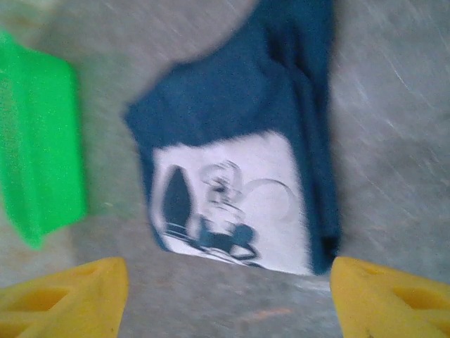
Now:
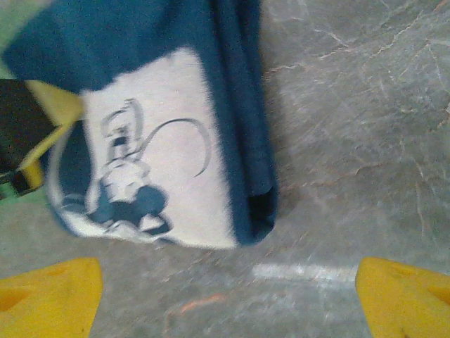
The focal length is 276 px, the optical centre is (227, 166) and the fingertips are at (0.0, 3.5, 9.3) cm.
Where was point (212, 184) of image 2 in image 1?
[294, 229]
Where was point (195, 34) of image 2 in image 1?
[284, 121]
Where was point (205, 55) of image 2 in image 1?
[291, 137]
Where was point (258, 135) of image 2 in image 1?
[328, 194]
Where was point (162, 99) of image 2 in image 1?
[256, 164]
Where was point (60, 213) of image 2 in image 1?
[160, 234]
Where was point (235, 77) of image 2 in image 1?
[314, 155]
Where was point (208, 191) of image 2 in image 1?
[290, 233]
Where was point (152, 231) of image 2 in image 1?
[240, 256]
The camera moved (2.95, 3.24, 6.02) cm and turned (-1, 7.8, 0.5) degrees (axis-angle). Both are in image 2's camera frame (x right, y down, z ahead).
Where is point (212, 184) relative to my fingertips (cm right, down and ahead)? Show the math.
Same point in image 1: (294, 229)
Lens distortion: small
Corrected for the turn = (294, 229) rotated by (1, -7.8, -0.5) degrees = (256, 222)
Disparity in x = 256 - 212 = 44 px
Pixels from centre = 256 - 227 = 29 px
Depth = (focal length * move right - pixels from centre * move ahead) / disparity = (276 * 2.95 - 29 * 6.02) / 44 = (814.2 - 174.58) / 44 = 639.62 / 44 = 14.5 cm
Right of the camera = (x - centre x) * depth / focal length = (212 - 227) * 14.5 / 276 = -0.8 cm
Down from the camera = (y - centre y) * depth / focal length = (184 - 166) * 14.5 / 276 = 0.9 cm
From the fingertips = (right, down, depth) - fingertips = (-0.8, 0.9, 14.5) - (0.0, 3.5, 9.3) = (-0.8, -2.6, 5.2) cm
Between the fingers? no
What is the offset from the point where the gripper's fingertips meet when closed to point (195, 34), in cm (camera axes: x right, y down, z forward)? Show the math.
Same point in image 1: (284, 121)
Lens distortion: small
Corrected for the turn = (284, 121) rotated by (1, -7.8, -0.5) degrees = (245, 117)
Disparity in y = 117 - 34 = 83 px
Pixels from centre = 117 - 166 = -49 px
Depth = (focal length * move down - pixels from centre * move ahead) / disparity = (276 * 3.24 - (-49) * 6.02) / 83 = (894.24 - (-294.98)) / 83 = 1189.22 / 83 = 14.3 cm
Right of the camera = (x - centre x) * depth / focal length = (195 - 227) * 14.3 / 276 = -1.7 cm
Down from the camera = (y - centre y) * depth / focal length = (34 - 166) * 14.3 / 276 = -6.8 cm
From the fingertips = (right, down, depth) - fingertips = (-1.7, -6.8, 14.3) - (0.0, 3.5, 9.3) = (-1.7, -10.3, 5.0) cm
Between the fingers? no
